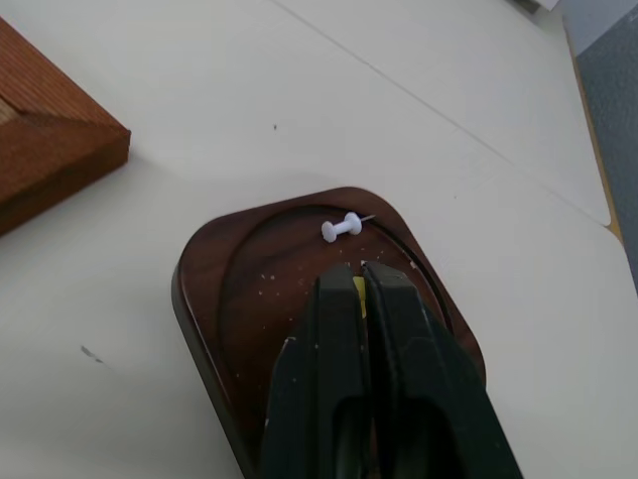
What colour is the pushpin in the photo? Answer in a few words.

White

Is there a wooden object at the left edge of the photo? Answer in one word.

Yes

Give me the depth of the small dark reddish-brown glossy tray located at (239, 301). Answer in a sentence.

The distance between the lens and the small dark reddish-brown glossy tray located at (239, 301) is 0.112 meters.

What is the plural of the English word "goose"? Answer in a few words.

Geese

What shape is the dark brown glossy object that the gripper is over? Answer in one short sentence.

It is a flat, four-sided shape with rounded corners.

